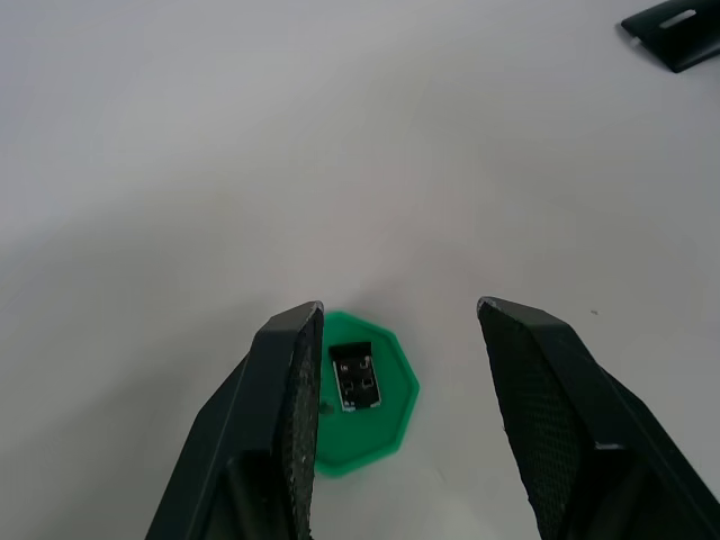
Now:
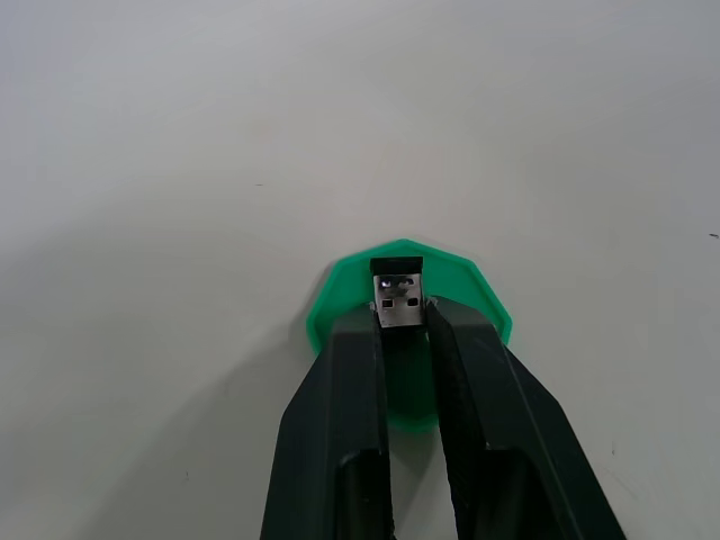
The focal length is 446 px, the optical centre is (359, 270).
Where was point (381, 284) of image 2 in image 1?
moved
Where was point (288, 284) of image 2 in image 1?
[243, 343]
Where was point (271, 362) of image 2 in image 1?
hidden
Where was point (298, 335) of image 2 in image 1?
hidden
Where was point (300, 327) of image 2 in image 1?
hidden
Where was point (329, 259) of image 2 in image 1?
hidden
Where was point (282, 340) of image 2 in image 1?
hidden
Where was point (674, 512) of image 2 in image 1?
out of view
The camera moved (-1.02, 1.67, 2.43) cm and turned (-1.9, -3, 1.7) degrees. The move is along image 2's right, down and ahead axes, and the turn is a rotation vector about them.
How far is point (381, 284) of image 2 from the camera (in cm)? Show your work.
In image 1: it moved, so can't triangulate
Estimated depth ~ 10.4 cm
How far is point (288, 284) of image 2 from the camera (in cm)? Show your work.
In image 1: (243, 343)
Lens distortion: small
Corrected for the turn = (243, 343) rotated by (1.9, 3, -1.7) degrees = (270, 330)
Disparity in y = 330 - 284 = 46 px
Pixels from centre = 330 - 270 = 60 px
Depth = (focal length * move down - pixels from centre * move ahead) / disparity = (446 * 1.67 - 60 * 2.43) / 46 = (744.82 - 145.8) / 46 = 599.02 / 46 = 13.0 cm
